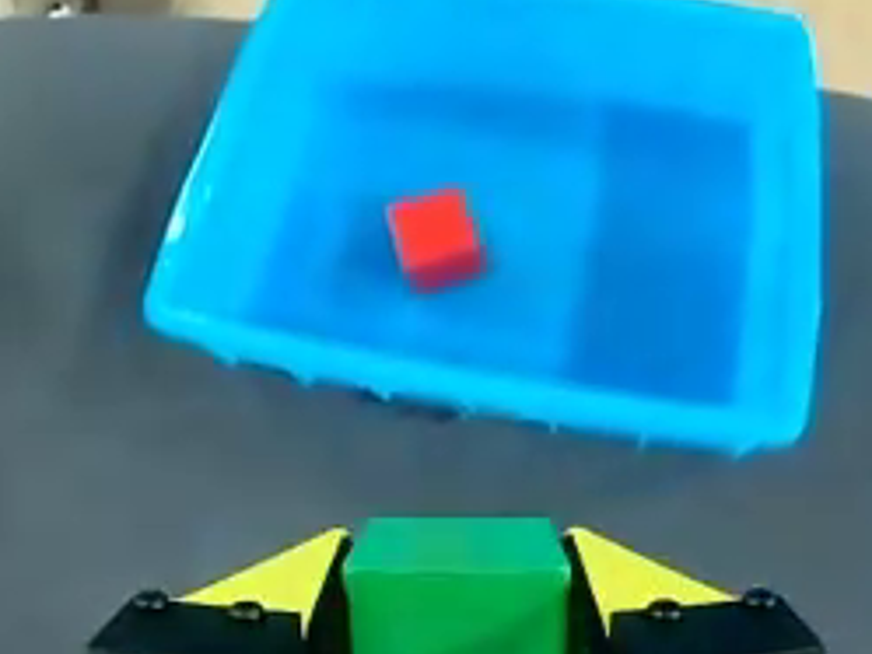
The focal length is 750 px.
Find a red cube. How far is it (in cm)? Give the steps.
Location: (436, 239)
Edges: (424, 199), (449, 286)
Apparent size = √((449 - 424)² + (286 - 199)²) = 91 px
Physical size ≈ 3.6 cm
Depth = focal length · physical size / apparent size = 750 · 3.6 / 91 = 29.7 cm
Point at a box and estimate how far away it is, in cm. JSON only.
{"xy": [274, 187], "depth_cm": 31.7}
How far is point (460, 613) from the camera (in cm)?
9.5
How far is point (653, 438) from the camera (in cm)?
27.1
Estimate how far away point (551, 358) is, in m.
0.294
